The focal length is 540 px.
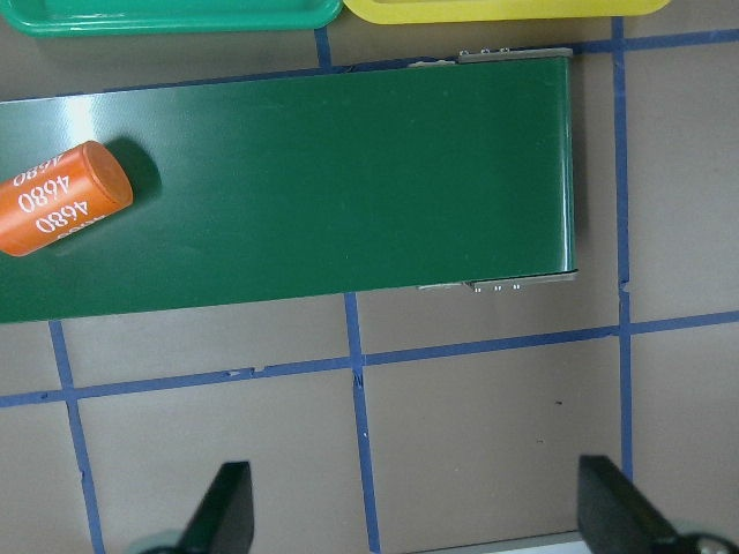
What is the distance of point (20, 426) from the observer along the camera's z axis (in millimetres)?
461

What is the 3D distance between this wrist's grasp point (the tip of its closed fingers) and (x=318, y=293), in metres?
0.231

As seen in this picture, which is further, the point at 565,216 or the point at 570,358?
the point at 570,358

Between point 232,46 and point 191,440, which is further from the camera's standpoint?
point 191,440

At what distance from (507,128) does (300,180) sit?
0.148 m

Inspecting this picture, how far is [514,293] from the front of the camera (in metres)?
0.464

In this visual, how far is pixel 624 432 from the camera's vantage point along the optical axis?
1.613 feet

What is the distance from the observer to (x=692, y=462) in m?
0.501

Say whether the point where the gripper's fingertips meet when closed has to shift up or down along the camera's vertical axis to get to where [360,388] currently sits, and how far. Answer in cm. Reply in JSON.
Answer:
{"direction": "down", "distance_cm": 4.0}

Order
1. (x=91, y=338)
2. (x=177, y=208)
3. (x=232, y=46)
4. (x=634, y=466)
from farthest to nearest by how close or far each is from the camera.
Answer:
(x=634, y=466) → (x=91, y=338) → (x=232, y=46) → (x=177, y=208)

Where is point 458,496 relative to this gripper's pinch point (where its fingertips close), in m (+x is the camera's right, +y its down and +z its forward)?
(0.068, 0.144, 0.333)

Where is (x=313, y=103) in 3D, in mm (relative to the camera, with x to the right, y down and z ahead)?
(-39, -118, 363)

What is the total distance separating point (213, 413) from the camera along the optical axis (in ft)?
1.535

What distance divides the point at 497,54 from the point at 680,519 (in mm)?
461

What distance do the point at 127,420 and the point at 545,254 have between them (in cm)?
37.3

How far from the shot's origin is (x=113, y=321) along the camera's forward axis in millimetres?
450

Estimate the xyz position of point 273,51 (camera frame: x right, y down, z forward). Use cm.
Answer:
(-7.8, -17.7, 42.1)

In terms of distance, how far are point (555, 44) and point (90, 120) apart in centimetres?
35.4

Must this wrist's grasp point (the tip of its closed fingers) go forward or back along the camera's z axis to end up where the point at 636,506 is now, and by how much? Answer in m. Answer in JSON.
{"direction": "back", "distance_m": 0.044}

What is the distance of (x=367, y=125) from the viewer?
14.45 inches

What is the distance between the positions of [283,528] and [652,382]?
0.361 metres

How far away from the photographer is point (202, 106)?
0.360 meters

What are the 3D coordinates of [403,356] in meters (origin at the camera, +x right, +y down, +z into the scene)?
(0.028, 0.069, 0.468)

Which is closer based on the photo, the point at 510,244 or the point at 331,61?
the point at 510,244

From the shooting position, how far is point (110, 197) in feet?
1.128

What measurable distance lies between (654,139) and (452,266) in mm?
219

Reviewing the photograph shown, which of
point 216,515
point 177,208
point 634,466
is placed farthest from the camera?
point 634,466
